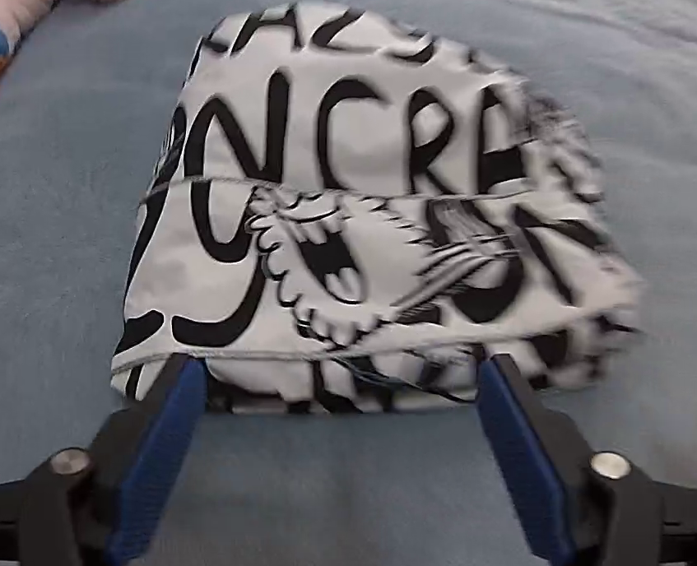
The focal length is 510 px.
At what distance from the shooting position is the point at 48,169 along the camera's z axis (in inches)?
12.01

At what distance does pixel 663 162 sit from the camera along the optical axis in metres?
0.327

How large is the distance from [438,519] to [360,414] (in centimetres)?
5.7

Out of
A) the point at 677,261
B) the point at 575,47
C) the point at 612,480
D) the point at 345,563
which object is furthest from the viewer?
the point at 575,47

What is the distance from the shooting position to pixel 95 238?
0.268m

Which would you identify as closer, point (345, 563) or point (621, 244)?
point (345, 563)

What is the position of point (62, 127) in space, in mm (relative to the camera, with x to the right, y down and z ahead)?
(-223, -117, 336)

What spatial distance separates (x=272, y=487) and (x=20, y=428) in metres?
0.123

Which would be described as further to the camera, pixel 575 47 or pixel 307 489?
pixel 575 47

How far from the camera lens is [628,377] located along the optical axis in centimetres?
22.7

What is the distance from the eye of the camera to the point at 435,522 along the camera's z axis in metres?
0.188

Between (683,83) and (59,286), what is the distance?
56.7 cm

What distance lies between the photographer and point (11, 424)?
197mm

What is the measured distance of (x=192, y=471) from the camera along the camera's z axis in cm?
19.6

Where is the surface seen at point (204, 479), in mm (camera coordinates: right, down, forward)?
(-59, 83, 195)

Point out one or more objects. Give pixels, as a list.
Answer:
- folded garment [362, 204]

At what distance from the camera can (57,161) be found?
31.0 centimetres

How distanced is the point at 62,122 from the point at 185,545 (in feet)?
1.063
